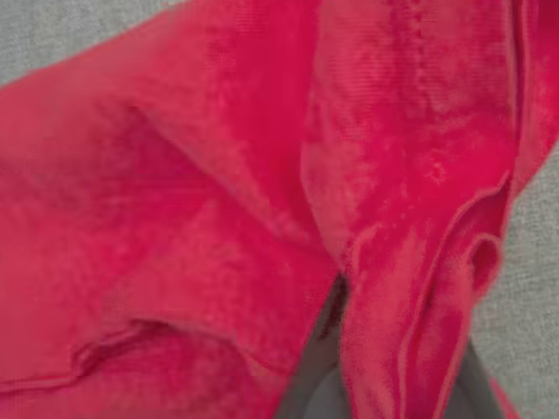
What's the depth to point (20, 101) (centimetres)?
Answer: 15.0 cm
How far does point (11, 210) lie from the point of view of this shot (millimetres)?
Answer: 153 mm
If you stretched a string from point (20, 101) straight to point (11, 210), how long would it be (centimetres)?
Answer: 2.9 cm
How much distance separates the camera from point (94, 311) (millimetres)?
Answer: 146 mm
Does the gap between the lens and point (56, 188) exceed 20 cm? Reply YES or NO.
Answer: NO
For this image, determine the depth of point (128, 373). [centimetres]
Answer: 14.3 cm
